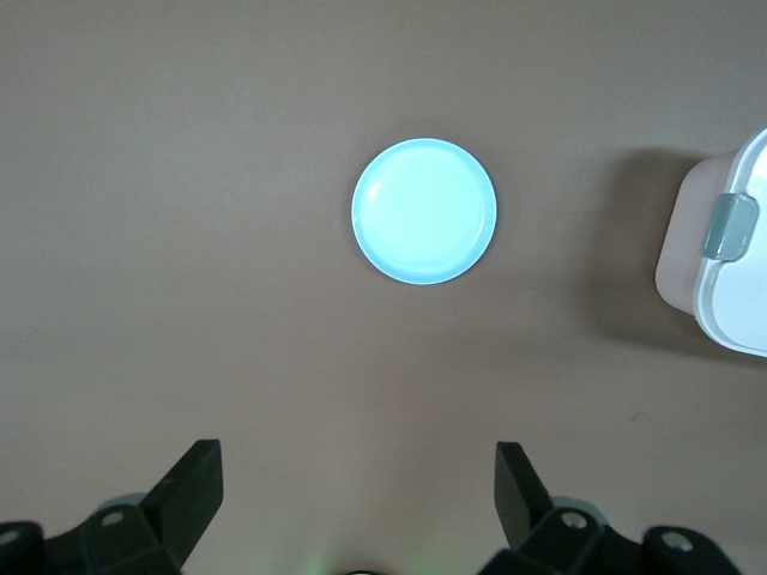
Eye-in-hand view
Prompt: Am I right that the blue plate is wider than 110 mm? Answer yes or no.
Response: Yes

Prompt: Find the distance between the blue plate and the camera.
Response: Roughly 609 mm

